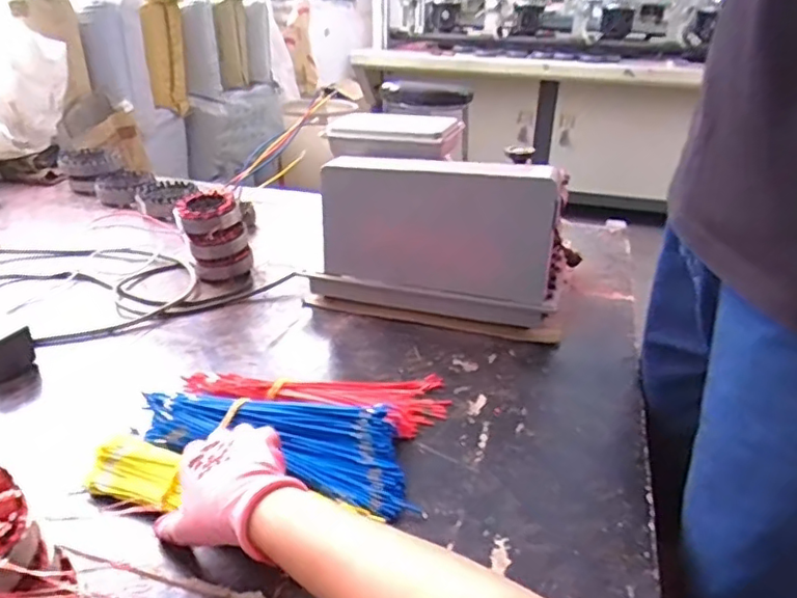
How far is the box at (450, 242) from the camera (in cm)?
81.2
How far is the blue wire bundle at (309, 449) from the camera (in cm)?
56.6
